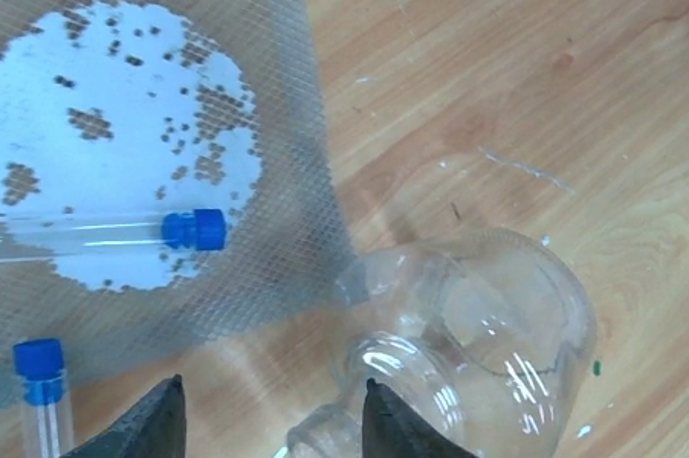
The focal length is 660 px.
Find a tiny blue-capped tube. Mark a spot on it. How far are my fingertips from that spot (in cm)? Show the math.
Where the fingertips would meet: pixel (274, 395), depth ≈ 14.9 cm
Tiny blue-capped tube: pixel (37, 353), depth ≈ 17.6 cm
Ahead = object depth − fingertip depth = 17.6 − 14.9 = 2.7 cm
Right of the fingertips ≈ -6.3 cm
Down from the fingertips ≈ -0.8 cm
Distance = √(ahead² + right² + down²) = √(2.7² + (-6.3)² + (-0.8)²) = 6.9 cm
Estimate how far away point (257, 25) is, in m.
0.205
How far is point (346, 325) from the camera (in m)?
0.209
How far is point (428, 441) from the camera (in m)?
0.106
